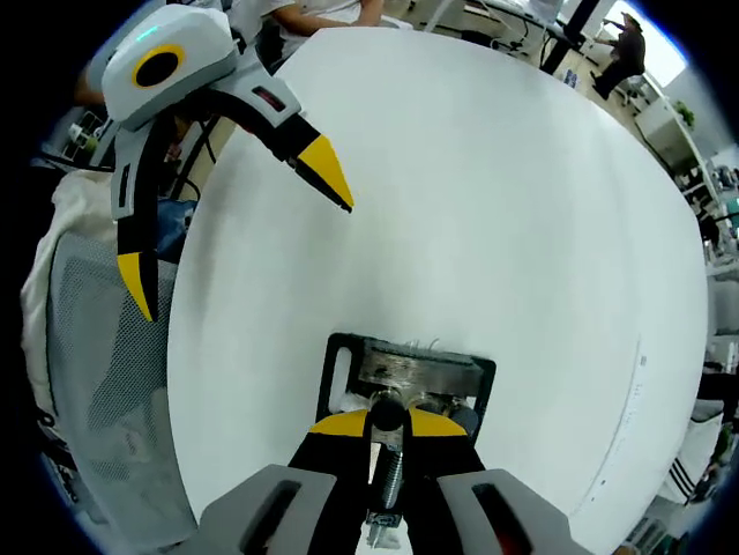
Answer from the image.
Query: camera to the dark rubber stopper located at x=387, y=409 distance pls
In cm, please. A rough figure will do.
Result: 11cm.
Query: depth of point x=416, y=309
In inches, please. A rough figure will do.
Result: 8in.
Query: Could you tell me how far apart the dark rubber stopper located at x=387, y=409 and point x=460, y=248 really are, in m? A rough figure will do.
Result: 0.14m.
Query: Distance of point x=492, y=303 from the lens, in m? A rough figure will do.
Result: 0.19m.
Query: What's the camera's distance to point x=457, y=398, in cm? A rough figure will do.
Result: 14cm.
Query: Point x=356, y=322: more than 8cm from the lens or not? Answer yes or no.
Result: Yes.
